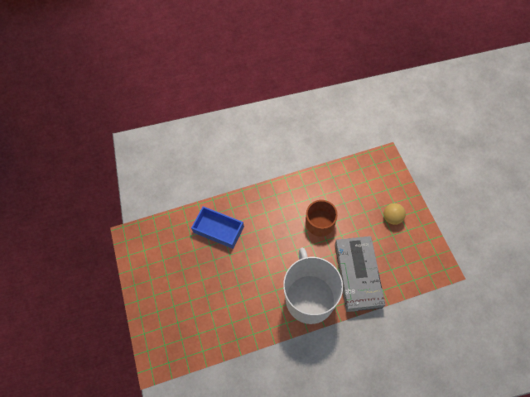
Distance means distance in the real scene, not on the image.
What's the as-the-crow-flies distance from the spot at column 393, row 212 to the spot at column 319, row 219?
0.137 m.
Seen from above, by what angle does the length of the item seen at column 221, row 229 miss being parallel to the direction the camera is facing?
62 deg.
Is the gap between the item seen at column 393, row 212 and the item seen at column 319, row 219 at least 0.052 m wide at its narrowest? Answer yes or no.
Yes.
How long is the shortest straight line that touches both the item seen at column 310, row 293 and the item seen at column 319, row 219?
0.053 m.
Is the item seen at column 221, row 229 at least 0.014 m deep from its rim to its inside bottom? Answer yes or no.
Yes.
